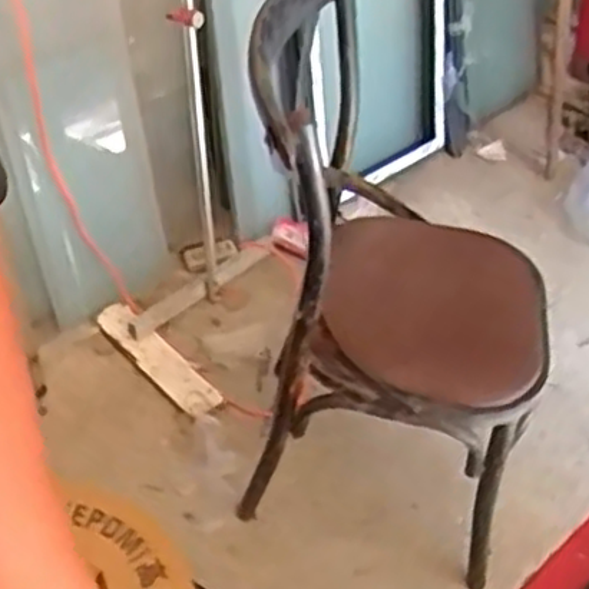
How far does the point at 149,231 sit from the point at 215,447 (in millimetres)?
582

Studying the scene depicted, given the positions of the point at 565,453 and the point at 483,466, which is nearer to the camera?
the point at 483,466

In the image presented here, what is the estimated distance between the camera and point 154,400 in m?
1.74

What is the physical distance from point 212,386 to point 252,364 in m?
0.10

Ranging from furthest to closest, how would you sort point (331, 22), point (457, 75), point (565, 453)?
point (457, 75)
point (565, 453)
point (331, 22)

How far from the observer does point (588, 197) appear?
2180 mm

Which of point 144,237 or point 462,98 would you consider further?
point 462,98

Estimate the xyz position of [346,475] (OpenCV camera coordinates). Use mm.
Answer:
(88, 326, 1680)

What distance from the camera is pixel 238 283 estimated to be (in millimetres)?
1943

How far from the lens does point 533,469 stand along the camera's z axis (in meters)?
1.86

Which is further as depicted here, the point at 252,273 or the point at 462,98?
the point at 462,98

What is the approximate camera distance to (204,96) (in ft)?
6.05

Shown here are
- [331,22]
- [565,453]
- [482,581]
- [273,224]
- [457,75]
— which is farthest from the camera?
[457,75]

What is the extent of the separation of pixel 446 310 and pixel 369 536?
42.8 cm

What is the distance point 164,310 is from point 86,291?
20.1cm

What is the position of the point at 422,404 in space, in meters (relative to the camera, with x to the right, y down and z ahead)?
(0.171, 0.150, 1.281)

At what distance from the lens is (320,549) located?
1606 mm

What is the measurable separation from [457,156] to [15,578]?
6.730 feet

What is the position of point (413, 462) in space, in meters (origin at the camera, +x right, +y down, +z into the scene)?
(0.208, 0.299, 1.680)

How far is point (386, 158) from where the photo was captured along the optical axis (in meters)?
2.30

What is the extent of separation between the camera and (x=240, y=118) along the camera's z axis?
1986 millimetres

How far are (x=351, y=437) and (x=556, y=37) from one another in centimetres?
154.5

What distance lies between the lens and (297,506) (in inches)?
64.88
